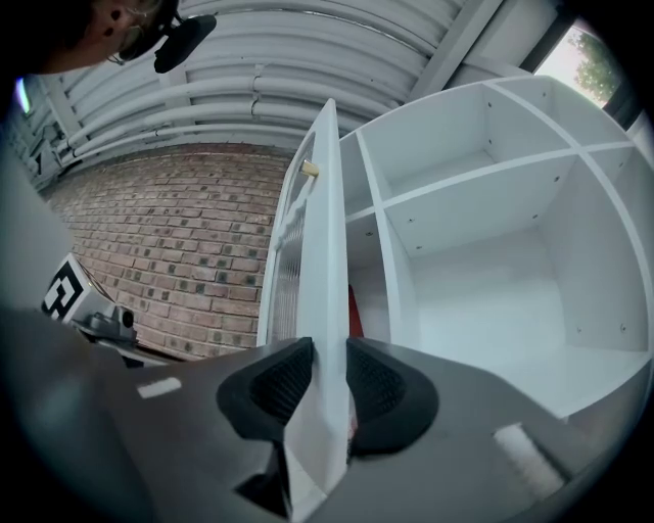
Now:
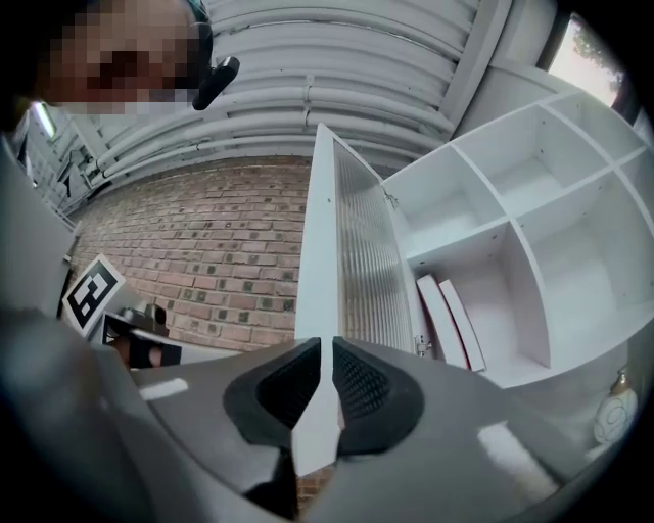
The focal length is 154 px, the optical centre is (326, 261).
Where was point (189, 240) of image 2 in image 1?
[135, 225]
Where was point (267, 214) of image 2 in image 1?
[199, 201]
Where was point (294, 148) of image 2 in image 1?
[246, 136]
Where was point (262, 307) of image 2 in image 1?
[179, 289]
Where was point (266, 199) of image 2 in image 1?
[202, 187]
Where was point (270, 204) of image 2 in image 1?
[204, 192]
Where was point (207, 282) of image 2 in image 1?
[143, 263]
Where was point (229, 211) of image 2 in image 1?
[170, 198]
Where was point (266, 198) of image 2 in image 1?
[202, 186]
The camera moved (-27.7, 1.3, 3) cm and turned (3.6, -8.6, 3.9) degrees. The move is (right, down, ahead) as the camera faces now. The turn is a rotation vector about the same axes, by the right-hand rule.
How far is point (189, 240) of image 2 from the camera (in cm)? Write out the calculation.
Match in image 1: (135, 225)
Lens distortion: too large to triangulate
Estimated depth ≈ 62.6 cm
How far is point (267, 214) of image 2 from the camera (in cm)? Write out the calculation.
Match in image 1: (199, 201)
Lens distortion: too large to triangulate
Estimated depth ≈ 72.5 cm
